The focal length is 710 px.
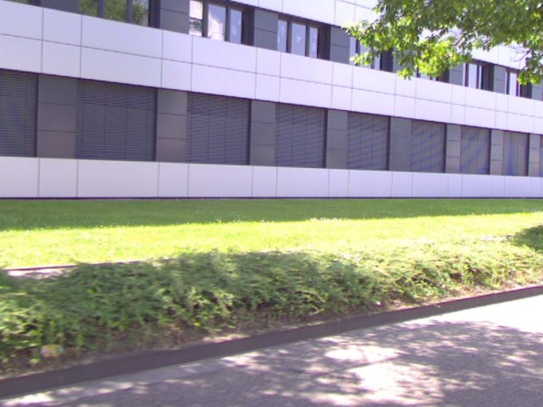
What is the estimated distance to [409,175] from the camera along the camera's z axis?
101 feet

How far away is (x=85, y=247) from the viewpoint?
11.0m

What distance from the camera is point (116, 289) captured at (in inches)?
246

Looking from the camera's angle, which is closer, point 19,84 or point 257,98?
point 19,84

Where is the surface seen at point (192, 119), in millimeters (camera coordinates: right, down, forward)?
(-2605, -2646, 23147)

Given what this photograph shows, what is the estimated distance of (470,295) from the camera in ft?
29.0

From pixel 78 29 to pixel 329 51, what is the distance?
35.4 feet

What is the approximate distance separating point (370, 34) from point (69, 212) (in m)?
7.75

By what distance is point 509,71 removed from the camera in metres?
37.2

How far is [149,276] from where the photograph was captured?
6.53 metres

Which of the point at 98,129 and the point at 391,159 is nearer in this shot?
the point at 98,129

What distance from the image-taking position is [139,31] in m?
21.2

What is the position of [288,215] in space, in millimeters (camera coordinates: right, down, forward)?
(419, 275, 17898)

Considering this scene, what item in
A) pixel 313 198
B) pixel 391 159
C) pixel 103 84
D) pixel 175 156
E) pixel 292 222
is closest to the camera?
pixel 292 222

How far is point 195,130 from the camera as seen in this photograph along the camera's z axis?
23286 mm

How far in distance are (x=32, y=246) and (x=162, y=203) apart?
8560mm

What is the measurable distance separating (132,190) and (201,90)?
3.99 m

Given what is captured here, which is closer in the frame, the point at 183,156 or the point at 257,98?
the point at 183,156

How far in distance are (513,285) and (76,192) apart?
1371 cm

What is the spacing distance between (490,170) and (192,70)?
18.9m

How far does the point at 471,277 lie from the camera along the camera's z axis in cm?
936

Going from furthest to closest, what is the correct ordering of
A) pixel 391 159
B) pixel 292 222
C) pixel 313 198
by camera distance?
pixel 391 159
pixel 313 198
pixel 292 222

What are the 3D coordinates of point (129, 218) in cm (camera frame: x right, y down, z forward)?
(-302, 31, 1507)
